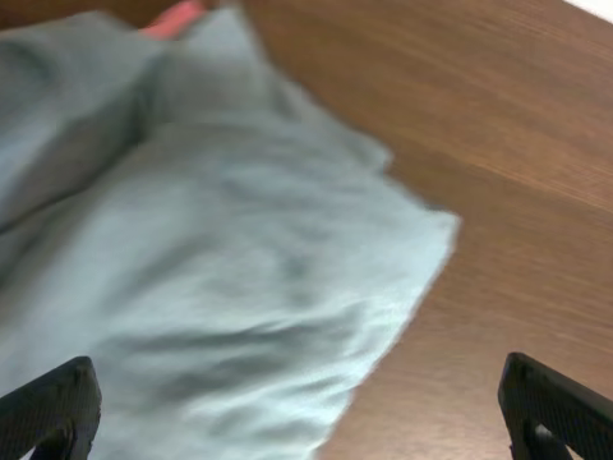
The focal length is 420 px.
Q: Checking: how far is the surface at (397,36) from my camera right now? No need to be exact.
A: Approximately 276mm.
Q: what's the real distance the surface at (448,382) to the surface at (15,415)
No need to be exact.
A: ~260mm
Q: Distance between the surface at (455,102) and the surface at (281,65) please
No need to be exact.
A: About 122mm.
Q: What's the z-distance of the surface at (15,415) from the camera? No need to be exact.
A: Close to 68mm.
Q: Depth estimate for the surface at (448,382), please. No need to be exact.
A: Somewhere near 274mm.
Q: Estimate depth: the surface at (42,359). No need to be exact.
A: Its depth is about 147mm.
